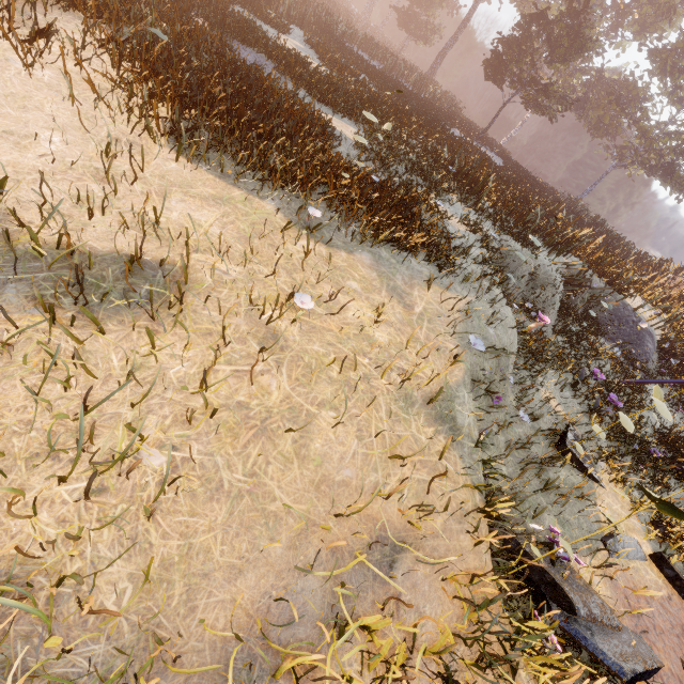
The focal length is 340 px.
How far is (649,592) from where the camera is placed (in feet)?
15.7

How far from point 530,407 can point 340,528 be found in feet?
17.9

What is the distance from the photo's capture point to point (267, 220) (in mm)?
4488

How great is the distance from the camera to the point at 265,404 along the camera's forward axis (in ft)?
9.50

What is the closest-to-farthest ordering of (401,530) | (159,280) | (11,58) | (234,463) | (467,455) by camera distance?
1. (234,463)
2. (401,530)
3. (159,280)
4. (467,455)
5. (11,58)

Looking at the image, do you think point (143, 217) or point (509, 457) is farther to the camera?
point (509, 457)

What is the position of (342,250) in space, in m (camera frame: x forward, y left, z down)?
(4.88, -0.01, -1.30)

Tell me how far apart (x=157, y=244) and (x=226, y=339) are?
129 cm

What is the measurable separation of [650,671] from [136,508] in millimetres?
5652

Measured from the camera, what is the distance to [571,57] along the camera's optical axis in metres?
22.5

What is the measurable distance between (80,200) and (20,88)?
1939 millimetres

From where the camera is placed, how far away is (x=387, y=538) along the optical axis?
2.72 m

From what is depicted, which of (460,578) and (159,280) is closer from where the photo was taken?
(460,578)

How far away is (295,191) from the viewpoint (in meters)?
5.06

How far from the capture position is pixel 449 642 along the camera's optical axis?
2570mm

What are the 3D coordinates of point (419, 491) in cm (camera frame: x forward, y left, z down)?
(310, -70, 135)

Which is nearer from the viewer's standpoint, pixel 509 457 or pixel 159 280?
pixel 159 280

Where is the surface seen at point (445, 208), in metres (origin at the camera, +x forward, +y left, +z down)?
(8.37, -2.52, -3.26)

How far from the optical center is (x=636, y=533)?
5.89 metres

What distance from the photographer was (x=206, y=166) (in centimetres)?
462

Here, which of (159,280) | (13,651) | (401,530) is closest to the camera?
(13,651)

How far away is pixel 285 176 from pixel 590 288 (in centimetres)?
1251

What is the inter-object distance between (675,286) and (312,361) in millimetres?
26894
